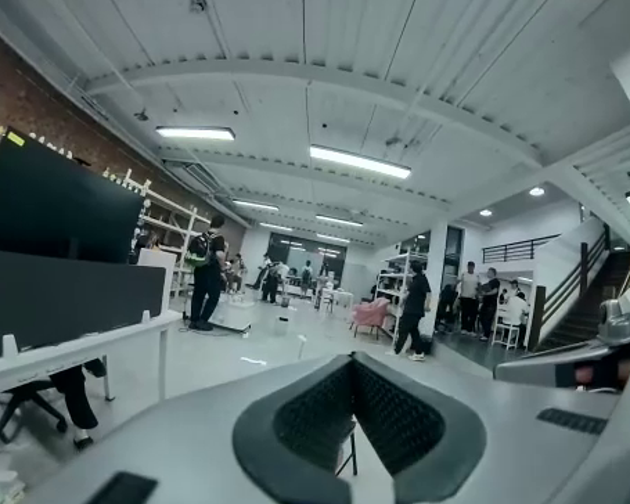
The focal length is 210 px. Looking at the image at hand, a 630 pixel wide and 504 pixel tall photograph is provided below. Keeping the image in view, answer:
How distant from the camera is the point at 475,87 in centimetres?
116.8

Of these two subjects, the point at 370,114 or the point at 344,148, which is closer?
the point at 370,114

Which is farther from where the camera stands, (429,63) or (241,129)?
(241,129)

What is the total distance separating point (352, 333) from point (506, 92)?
178.11 inches

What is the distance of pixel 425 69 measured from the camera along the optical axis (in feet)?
4.017

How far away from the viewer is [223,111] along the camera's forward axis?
2.395 m

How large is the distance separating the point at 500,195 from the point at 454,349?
8.061 feet

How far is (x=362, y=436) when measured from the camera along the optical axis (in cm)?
119.2

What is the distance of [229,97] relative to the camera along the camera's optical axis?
2122mm

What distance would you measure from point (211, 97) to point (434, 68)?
8.034 feet

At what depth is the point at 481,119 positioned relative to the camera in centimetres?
141.3

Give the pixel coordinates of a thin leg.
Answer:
(353, 453)

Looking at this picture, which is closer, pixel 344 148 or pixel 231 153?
pixel 344 148

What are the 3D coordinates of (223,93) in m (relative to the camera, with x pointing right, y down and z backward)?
(-1.127, -1.831, -2.063)

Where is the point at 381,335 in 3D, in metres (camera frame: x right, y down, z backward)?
(1.420, 1.859, -4.245)

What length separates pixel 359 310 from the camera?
13.504 ft

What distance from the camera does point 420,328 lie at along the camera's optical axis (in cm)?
357.3

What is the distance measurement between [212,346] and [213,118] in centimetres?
299.7
